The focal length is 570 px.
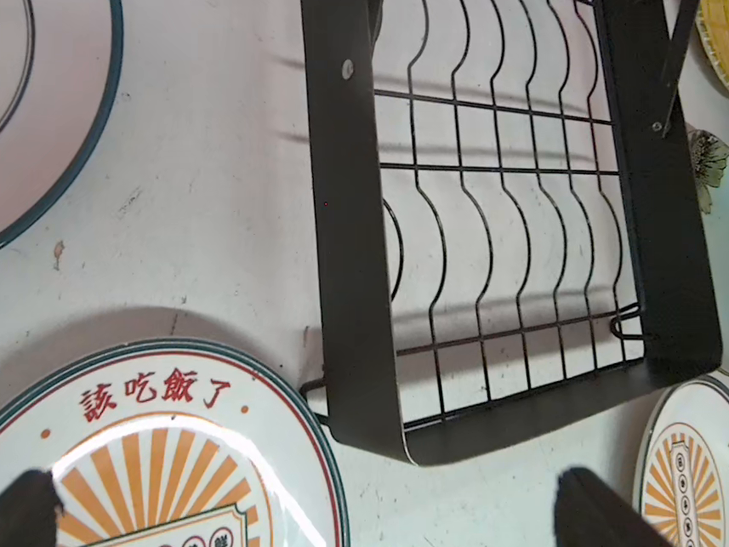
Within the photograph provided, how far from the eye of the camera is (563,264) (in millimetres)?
398

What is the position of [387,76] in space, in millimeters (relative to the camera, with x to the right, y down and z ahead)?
(12, -107, 320)

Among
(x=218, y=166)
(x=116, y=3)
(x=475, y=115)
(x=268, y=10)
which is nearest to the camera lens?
(x=116, y=3)

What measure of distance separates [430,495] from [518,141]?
0.208 metres

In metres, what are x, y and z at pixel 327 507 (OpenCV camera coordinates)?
(-0.019, 0.097, 0.278)

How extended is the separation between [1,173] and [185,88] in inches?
3.51

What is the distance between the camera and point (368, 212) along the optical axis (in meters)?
0.233

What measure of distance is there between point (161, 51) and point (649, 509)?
1.427ft

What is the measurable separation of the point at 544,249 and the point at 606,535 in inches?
12.54

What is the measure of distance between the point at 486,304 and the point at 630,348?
0.454 ft

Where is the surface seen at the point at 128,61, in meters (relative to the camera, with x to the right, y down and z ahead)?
(-0.107, -0.089, 0.237)

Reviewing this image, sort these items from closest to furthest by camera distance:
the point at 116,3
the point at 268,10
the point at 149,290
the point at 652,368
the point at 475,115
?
the point at 116,3
the point at 149,290
the point at 268,10
the point at 475,115
the point at 652,368

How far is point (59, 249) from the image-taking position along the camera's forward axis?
21.9 centimetres

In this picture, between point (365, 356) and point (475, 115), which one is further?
point (475, 115)

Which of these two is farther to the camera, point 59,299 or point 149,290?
point 149,290

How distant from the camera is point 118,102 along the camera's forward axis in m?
0.234

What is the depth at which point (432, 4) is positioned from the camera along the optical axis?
34.1 centimetres

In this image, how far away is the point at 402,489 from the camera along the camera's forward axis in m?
0.324

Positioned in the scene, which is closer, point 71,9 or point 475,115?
point 71,9

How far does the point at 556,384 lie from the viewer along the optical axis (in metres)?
0.377

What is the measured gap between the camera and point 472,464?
35.6 cm

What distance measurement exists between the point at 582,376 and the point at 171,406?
10.40 inches

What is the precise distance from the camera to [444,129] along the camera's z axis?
341 mm
